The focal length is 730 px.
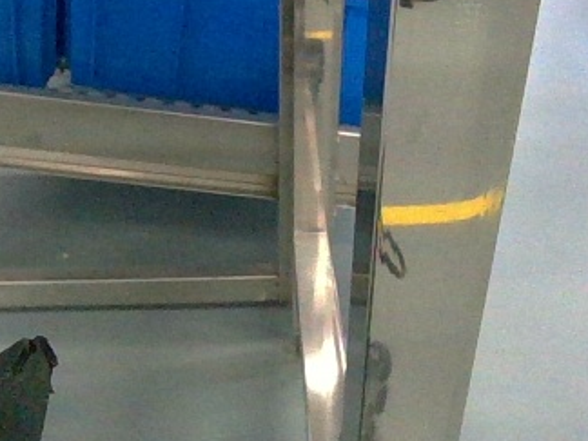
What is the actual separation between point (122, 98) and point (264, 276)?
0.288m

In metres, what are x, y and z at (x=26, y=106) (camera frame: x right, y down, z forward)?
(-0.314, -0.135, 0.832)

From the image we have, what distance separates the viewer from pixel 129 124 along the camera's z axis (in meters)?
0.854

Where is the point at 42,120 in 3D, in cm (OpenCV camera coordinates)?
(-29.9, -11.9, 84.4)

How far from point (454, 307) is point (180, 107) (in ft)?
2.240

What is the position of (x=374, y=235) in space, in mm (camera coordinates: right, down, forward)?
(25, 4, 225)

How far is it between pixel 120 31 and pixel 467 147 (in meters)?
0.718

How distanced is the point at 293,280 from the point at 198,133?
0.212 metres

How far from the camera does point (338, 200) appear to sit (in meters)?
0.855

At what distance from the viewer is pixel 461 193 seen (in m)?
0.217

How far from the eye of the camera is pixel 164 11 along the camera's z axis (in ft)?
2.749

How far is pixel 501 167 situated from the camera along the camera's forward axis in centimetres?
21.7

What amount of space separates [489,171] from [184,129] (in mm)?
684

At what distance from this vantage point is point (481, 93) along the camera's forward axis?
0.653 feet

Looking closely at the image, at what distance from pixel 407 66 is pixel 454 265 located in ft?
0.229

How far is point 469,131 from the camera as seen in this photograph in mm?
205

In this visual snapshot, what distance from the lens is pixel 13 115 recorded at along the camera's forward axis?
83.9 centimetres

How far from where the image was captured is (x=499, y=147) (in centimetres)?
20.9
